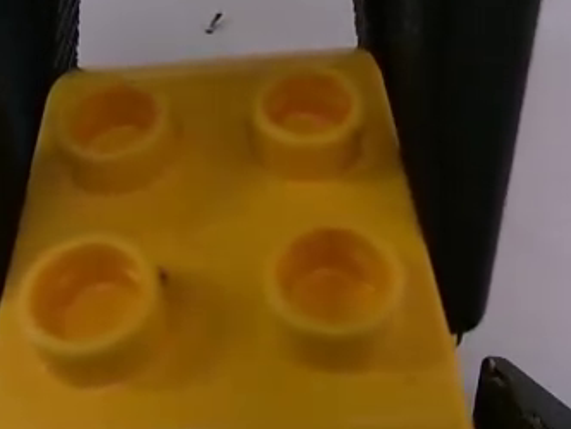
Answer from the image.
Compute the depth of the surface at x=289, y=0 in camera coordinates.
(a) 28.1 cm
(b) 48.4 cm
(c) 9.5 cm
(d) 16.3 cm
(d)
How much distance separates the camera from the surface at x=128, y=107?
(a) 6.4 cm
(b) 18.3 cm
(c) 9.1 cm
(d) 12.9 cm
(a)
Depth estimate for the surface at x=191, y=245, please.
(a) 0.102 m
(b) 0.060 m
(b)
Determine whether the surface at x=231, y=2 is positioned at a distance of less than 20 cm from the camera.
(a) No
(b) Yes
(b)
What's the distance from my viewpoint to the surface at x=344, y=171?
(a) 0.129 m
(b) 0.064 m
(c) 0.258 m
(b)
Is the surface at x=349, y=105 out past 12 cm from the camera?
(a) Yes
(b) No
(b)
